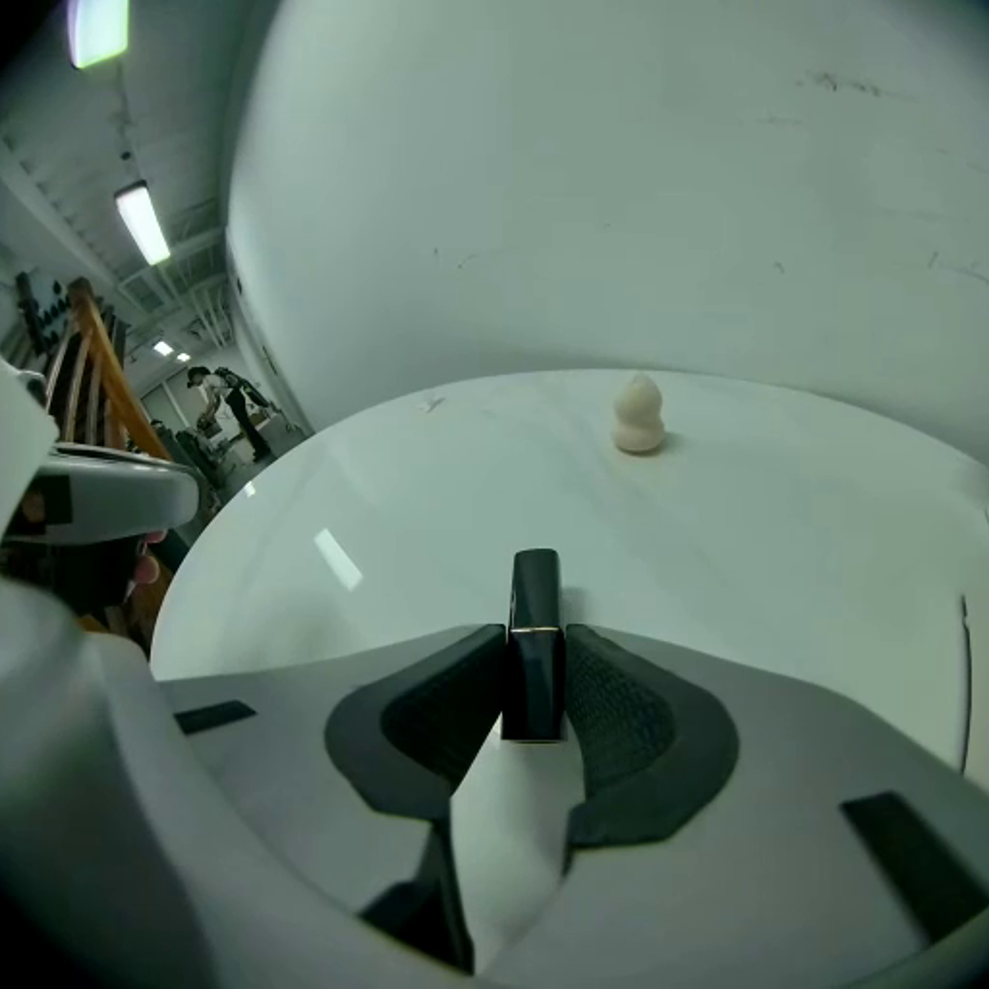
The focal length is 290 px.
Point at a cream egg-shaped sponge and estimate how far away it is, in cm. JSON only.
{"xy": [638, 412], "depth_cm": 19.6}
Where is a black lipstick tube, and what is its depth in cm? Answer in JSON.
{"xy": [534, 669], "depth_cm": 10.2}
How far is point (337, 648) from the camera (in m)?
0.134
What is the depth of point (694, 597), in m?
0.122
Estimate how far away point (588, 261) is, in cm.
30.0
